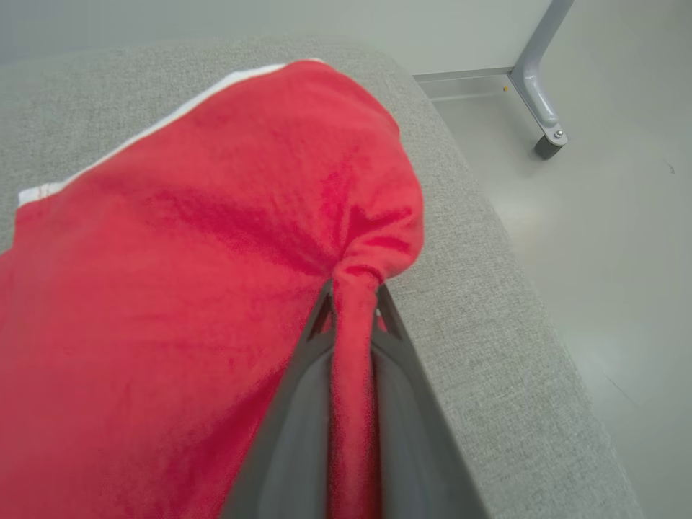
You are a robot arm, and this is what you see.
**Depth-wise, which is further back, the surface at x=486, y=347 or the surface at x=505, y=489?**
surface at x=486, y=347

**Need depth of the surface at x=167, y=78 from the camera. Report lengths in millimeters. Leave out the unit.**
230

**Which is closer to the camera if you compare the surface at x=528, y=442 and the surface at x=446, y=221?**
surface at x=528, y=442

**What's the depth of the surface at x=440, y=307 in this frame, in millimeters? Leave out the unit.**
198

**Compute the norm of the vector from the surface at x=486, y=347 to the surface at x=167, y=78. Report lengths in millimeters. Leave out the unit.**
259

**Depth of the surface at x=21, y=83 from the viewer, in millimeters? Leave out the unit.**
209

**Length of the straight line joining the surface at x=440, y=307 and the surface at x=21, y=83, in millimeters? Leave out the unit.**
290

